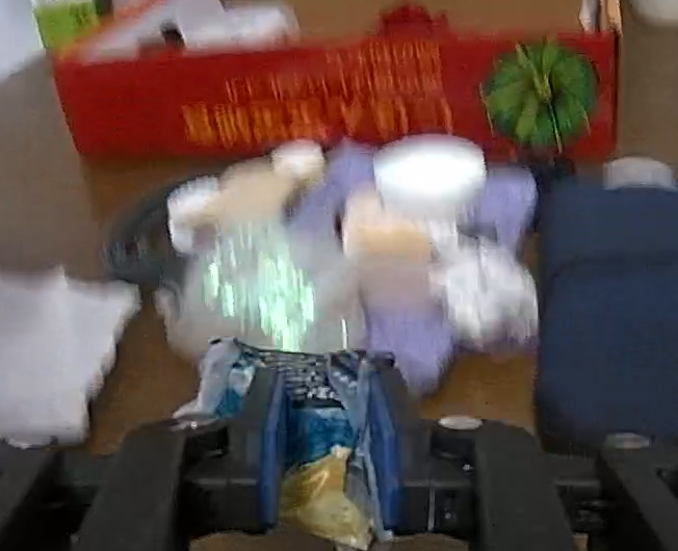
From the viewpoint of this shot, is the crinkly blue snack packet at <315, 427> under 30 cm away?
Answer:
yes
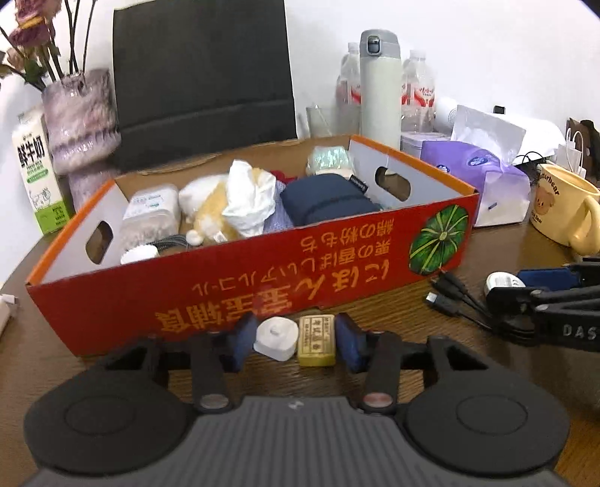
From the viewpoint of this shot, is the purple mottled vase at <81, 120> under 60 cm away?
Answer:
yes
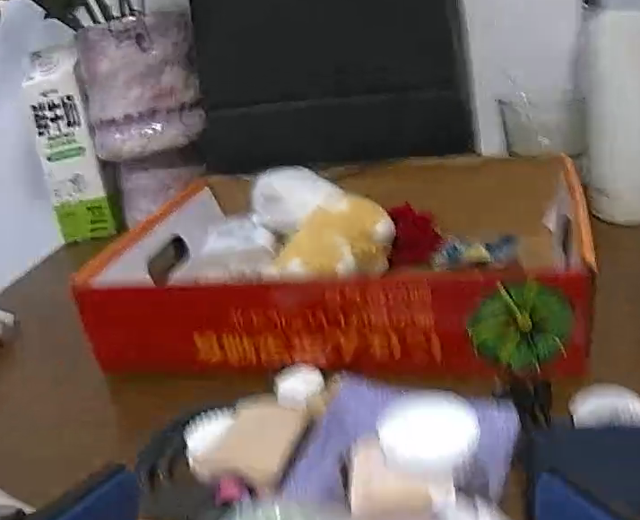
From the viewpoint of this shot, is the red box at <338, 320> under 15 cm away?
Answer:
no
